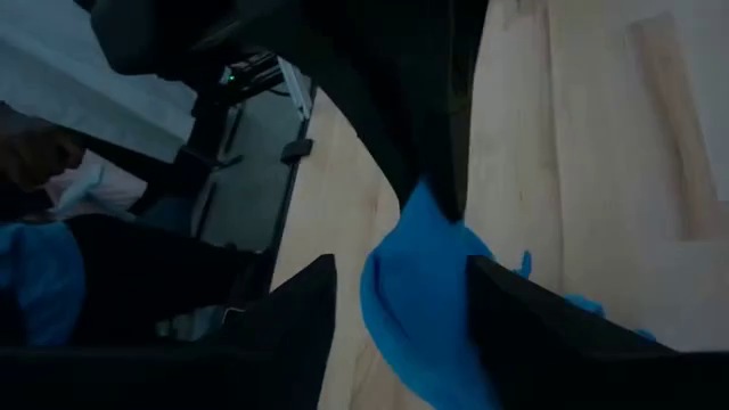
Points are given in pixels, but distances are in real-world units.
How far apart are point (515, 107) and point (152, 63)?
32.5 cm

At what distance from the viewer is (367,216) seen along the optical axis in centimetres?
41.7

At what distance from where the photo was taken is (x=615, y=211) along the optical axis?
0.273 meters

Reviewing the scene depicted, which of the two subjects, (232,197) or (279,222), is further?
(232,197)

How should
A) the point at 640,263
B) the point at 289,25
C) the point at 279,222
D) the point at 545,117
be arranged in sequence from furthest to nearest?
the point at 279,222, the point at 545,117, the point at 640,263, the point at 289,25

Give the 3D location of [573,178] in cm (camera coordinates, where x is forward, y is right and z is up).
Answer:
(30.1, 17.0, 2.4)

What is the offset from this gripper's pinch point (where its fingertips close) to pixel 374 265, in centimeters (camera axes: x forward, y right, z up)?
(1.0, -0.8, 0.0)

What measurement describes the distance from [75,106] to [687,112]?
90.06 inches

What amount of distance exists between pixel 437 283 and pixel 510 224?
9.05 inches

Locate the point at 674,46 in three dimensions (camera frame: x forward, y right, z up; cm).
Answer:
(29.4, 24.8, 12.9)

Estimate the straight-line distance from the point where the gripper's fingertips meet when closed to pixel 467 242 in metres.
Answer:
0.024

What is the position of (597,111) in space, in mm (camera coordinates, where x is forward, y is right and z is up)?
(310, 196, 81)

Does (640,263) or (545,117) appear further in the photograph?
(545,117)

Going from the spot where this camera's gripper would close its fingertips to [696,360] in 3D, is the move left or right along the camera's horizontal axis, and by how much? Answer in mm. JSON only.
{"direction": "right", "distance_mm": 25}

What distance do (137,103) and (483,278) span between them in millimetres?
2345

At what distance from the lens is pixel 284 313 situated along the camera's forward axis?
0.227ft

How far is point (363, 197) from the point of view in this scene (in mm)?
432

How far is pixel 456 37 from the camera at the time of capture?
106 mm

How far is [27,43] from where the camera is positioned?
1.620m

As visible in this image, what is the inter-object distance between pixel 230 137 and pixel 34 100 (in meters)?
1.021

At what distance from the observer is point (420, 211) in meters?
0.116

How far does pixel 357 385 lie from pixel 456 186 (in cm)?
28.8

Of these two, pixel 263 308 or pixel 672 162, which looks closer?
pixel 263 308

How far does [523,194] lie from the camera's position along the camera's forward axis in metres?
0.321

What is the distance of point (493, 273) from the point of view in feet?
0.296

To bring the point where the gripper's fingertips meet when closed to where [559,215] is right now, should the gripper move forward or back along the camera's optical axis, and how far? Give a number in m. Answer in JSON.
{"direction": "forward", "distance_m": 0.186}

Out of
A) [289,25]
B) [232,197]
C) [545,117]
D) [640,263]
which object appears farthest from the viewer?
[232,197]
